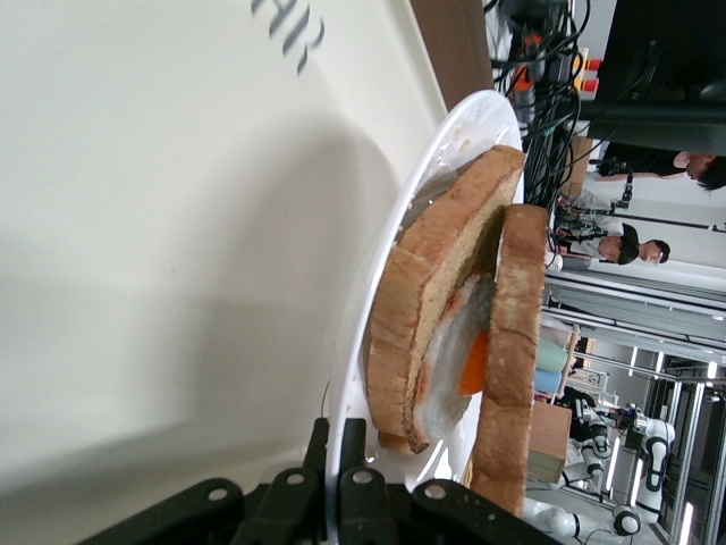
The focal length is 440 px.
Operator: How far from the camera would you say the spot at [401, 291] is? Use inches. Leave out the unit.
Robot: 5.6
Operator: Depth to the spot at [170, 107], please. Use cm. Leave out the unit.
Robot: 13.2
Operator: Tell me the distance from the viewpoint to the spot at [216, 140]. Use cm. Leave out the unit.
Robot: 15.1
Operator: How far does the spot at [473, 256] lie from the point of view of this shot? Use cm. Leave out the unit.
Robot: 18.5
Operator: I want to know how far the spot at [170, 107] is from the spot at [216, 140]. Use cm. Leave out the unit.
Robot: 2.0
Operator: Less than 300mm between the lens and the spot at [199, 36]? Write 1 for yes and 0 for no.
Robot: 1
